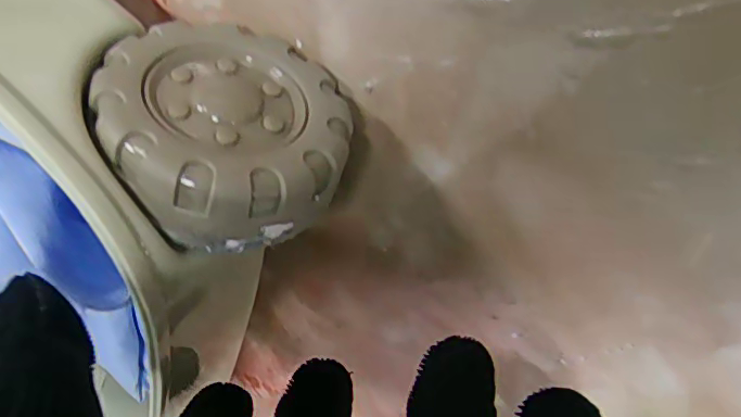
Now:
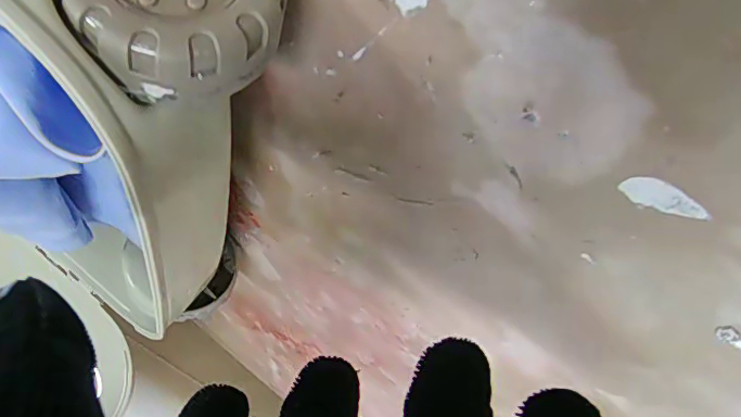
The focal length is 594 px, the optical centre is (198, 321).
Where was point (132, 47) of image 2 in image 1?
moved
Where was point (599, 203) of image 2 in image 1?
out of view
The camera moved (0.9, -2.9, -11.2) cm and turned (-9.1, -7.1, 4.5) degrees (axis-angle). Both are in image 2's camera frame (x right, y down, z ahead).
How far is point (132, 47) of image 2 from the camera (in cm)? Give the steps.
Match in image 1: it moved, so can't triangulate
Depth ≈ 13.8 cm
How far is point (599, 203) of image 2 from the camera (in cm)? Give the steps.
Match in image 1: out of view, so can't triangulate
Depth ≈ 14.3 cm
